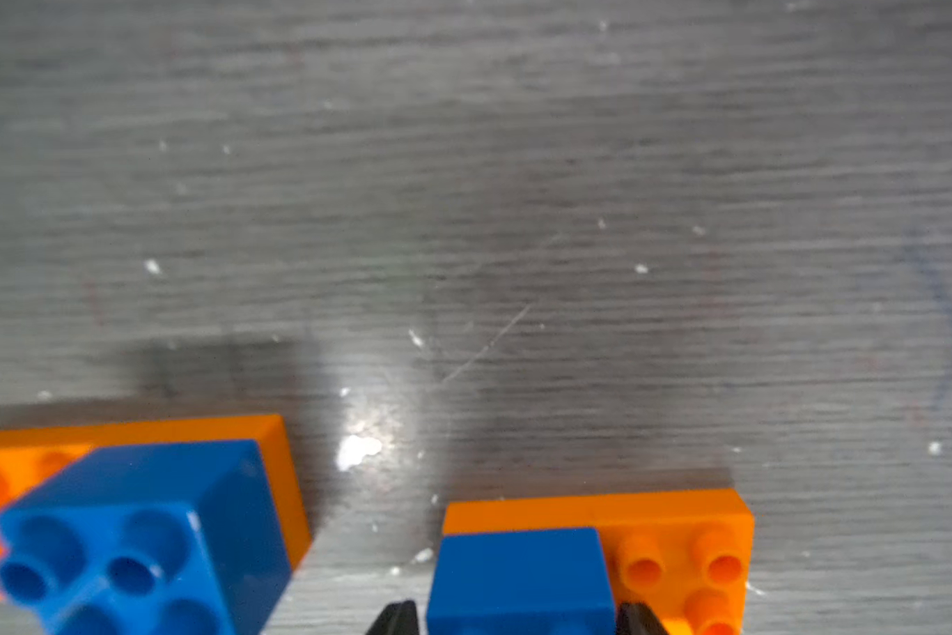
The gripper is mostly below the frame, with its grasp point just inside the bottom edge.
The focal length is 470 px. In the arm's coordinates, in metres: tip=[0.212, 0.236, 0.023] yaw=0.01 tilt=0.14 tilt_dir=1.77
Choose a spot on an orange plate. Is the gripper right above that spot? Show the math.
Orange plate: pixel (676, 558)
Where the gripper would land: (535, 624)
Error right in the image ≈ 0.028 m
Error up in the image ≈ 0.014 m
Image right, in the arm's axes = (cos(yaw), sin(yaw)) = (cos(0.01), sin(0.01)) = (1.000, 0.010)
Image up, in the arm's axes = (-sin(yaw), cos(yaw)) = (-0.010, 1.000)
Move = error right × image right + error up × image up = 0.028 × (1.000, 0.010) + 0.014 × (-0.010, 1.000) = (0.028, 0.014) m
New position = tip + move = (0.212, 0.236) + (0.028, 0.014) = (0.240, 0.250) m
Distance to move = √(0.028² + 0.014²) = 0.031 m
Lined up (within 0.02 m)? 0.031 ≥ 0.02, so no
